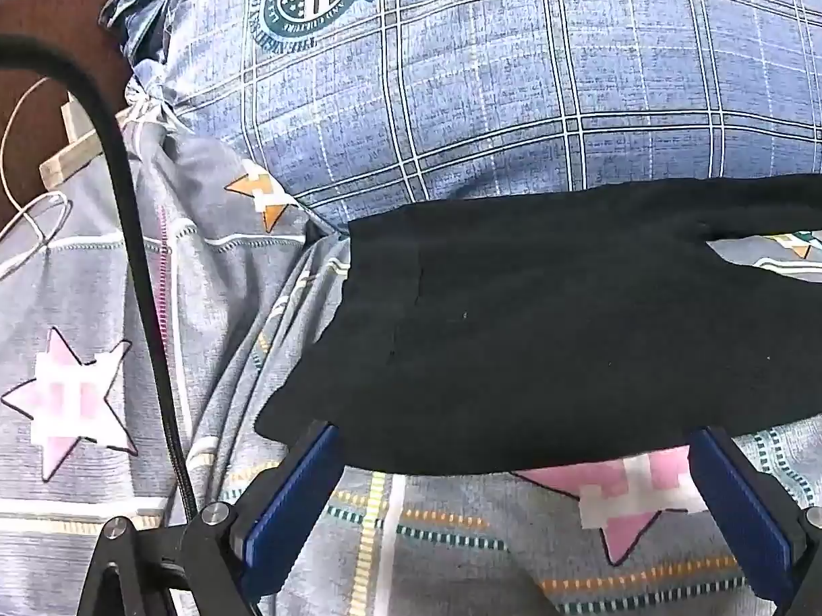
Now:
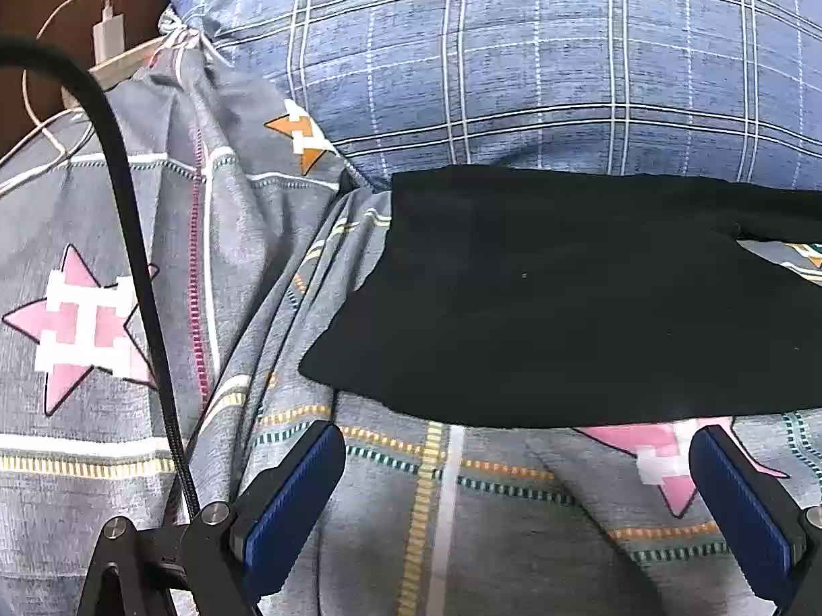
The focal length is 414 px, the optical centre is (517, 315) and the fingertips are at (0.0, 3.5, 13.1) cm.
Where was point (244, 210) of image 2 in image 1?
[205, 278]
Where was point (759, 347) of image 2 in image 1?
[727, 360]
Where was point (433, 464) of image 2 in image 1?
[375, 513]
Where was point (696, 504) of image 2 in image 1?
[638, 549]
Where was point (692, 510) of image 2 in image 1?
[633, 556]
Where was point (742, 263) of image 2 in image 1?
[710, 267]
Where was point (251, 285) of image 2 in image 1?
[216, 350]
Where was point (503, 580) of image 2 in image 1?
out of view
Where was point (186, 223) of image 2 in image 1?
[155, 295]
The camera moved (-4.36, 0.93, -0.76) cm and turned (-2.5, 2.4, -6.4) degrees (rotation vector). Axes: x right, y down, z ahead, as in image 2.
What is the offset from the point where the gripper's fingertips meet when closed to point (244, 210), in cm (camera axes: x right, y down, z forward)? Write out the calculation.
Match in image 1: (205, 278)
Lens distortion: too large to triangulate
Depth by eye ≈ 23.1 cm
Right of the camera ≈ -18.6 cm
Down from the camera ≈ -7.1 cm
Offset = (right, down, depth) - fingertips = (-18.6, -7.1, 23.1) - (0.0, 3.5, 13.1) = (-18.6, -10.6, 10.0) cm
Between the fingers? no
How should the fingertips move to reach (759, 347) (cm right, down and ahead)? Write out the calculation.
Match in image 1: (727, 360)
Lens distortion: too large to triangulate
Depth by eye ≈ 21.6 cm
Right of the camera ≈ 14.4 cm
Down from the camera ≈ 1.9 cm
Offset = (right, down, depth) - fingertips = (14.4, 1.9, 21.6) - (0.0, 3.5, 13.1) = (14.4, -1.6, 8.5) cm
Between the fingers? no
